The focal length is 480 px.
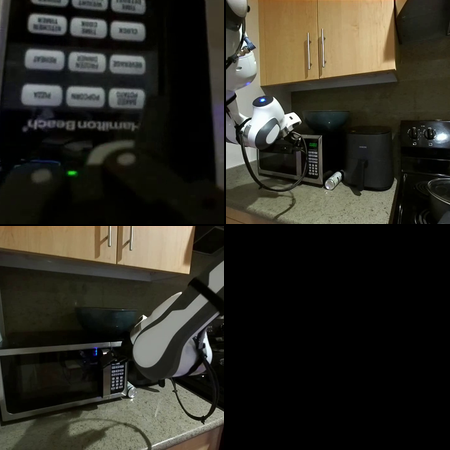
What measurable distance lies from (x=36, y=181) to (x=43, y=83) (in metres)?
0.120

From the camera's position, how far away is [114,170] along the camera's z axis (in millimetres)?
114

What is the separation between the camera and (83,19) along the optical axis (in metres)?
0.237

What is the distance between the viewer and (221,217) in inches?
3.45

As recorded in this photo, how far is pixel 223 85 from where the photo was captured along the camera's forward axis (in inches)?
7.78

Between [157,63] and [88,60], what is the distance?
0.107 feet

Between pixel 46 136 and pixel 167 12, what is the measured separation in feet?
0.281

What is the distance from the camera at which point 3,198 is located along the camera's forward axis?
4.26 inches

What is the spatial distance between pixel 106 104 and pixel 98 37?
3.4 centimetres

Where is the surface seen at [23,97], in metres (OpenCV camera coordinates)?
(-0.038, -0.007, 0.224)

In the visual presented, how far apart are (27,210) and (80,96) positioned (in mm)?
127

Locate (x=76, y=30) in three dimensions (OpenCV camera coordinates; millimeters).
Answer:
(-17, -39, 235)

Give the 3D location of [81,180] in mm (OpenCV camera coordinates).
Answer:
(-7, 16, 120)

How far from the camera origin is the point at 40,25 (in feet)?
0.766

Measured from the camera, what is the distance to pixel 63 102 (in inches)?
8.88

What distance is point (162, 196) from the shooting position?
96 mm

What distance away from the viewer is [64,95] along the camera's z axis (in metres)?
0.227

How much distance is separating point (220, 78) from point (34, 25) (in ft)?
0.303
